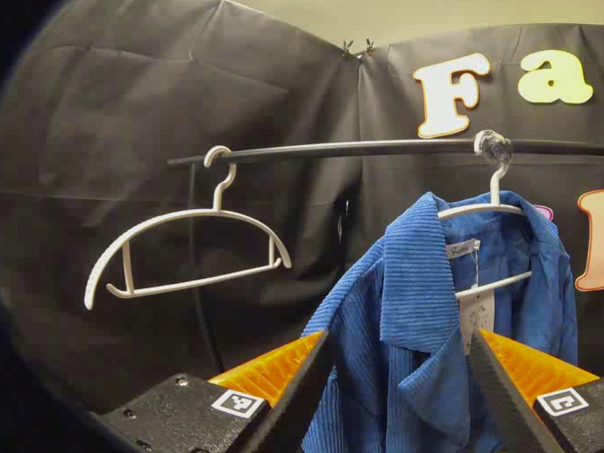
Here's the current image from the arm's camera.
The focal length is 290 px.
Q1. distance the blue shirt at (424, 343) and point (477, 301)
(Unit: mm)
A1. 143

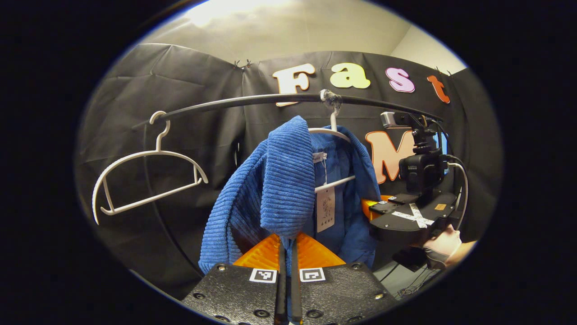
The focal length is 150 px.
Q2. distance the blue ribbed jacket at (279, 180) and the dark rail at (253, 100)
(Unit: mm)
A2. 165

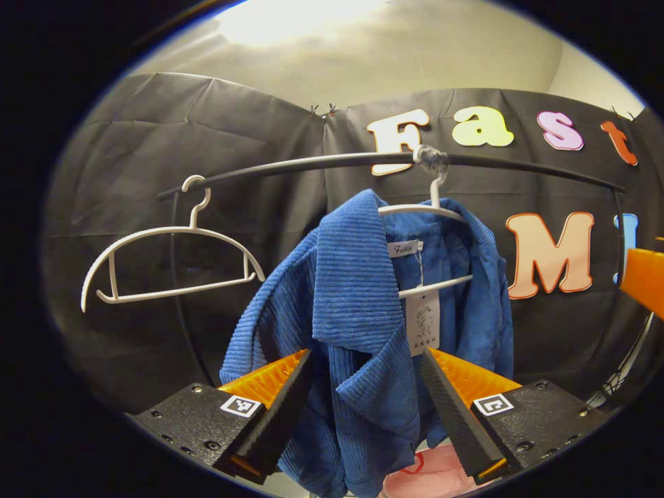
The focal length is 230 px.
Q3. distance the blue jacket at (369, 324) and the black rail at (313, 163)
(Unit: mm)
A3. 203

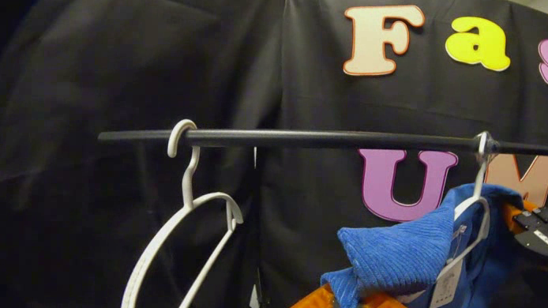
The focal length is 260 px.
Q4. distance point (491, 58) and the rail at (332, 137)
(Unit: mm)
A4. 771

